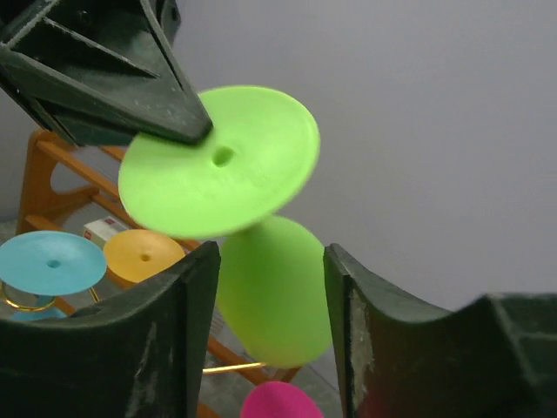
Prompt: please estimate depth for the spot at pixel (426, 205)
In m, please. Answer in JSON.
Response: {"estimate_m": 0.598}

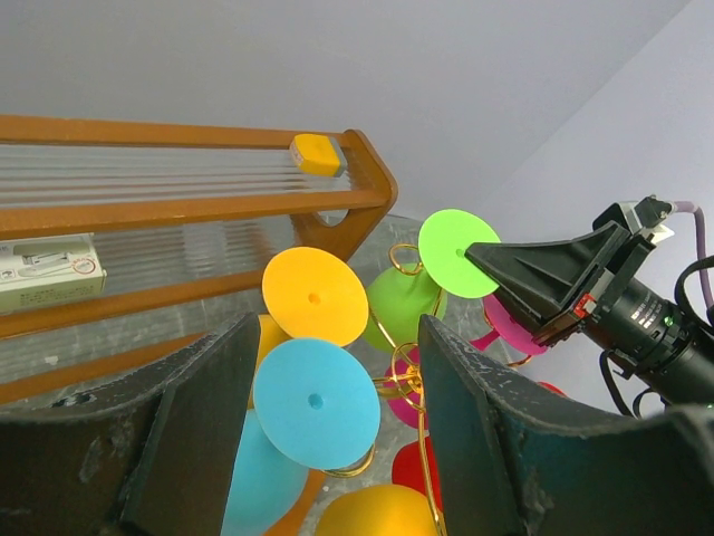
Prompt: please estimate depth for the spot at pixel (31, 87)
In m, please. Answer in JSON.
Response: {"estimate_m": 0.533}

